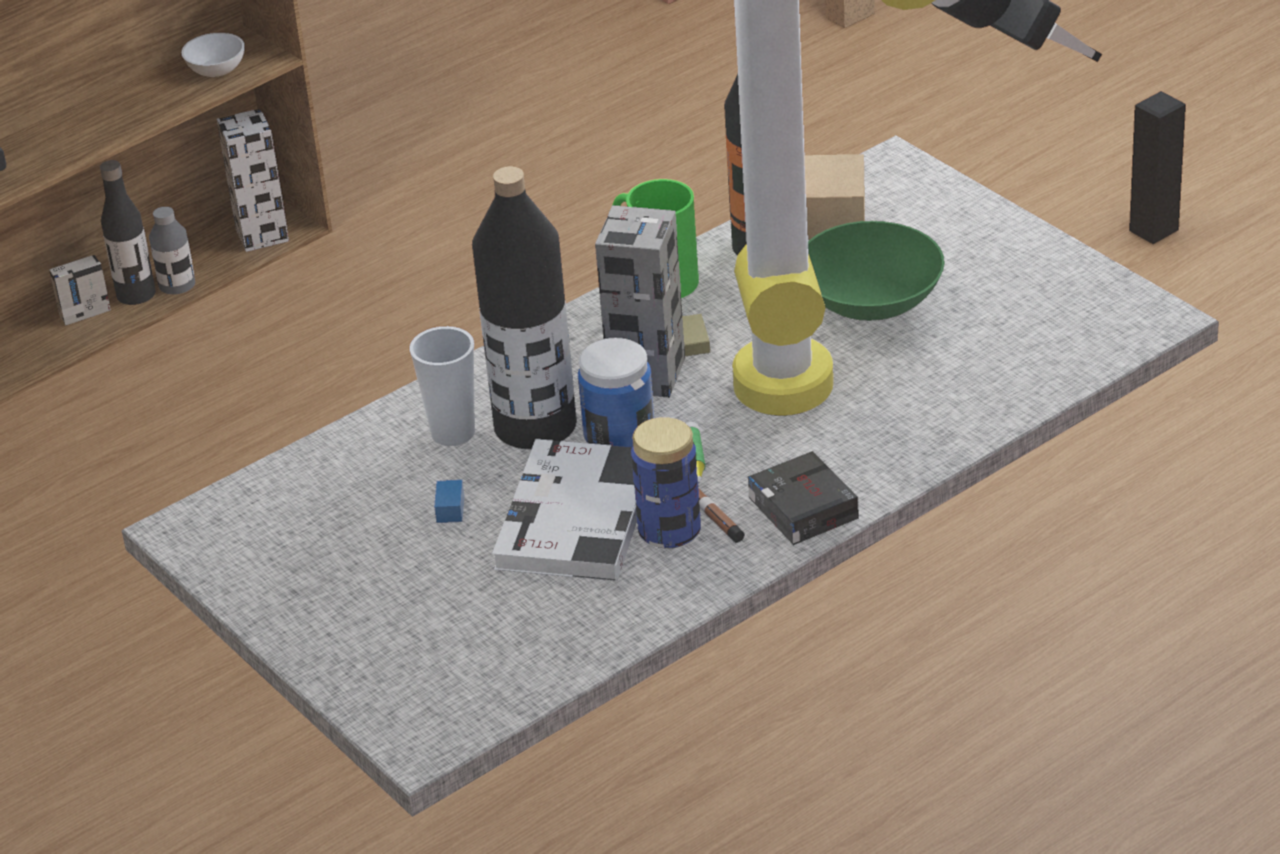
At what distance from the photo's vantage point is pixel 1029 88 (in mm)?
4872

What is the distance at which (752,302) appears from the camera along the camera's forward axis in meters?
3.046

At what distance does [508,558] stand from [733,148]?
23.06 inches

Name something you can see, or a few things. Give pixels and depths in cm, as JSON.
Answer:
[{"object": "bottle", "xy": [523, 318], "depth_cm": 301.4}, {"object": "book", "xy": [570, 512], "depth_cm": 299.8}]

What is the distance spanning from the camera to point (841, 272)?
331.4 cm

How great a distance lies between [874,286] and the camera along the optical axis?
3.300 m

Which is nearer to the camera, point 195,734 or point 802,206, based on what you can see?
point 802,206

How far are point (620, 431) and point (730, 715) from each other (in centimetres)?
78.3

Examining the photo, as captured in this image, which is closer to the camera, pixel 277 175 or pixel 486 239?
pixel 486 239

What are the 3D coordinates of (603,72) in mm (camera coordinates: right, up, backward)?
(-61, 589, -4995)

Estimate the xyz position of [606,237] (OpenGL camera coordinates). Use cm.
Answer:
(-3.4, 19.4, -307.6)

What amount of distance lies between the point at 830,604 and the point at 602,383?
955mm

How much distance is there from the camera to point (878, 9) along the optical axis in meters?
5.100

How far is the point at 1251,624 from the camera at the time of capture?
383.2cm

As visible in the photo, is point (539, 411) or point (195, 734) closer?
point (539, 411)

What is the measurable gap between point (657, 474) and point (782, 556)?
0.154 meters

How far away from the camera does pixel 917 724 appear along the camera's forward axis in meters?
3.727

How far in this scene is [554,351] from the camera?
305.4 centimetres
